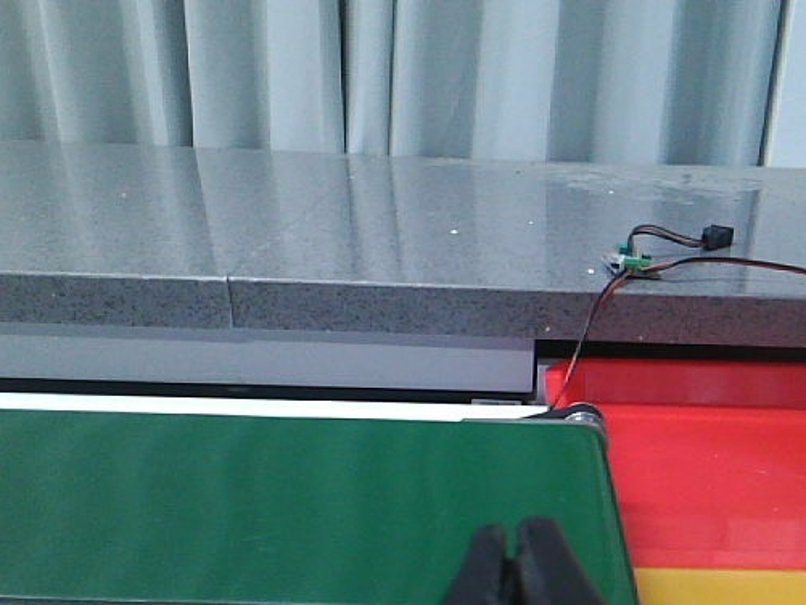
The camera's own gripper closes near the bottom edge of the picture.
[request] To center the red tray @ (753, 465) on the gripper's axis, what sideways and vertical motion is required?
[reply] right: 15.7cm, down: 17.3cm
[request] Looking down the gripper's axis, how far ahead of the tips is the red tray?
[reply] 37.0cm
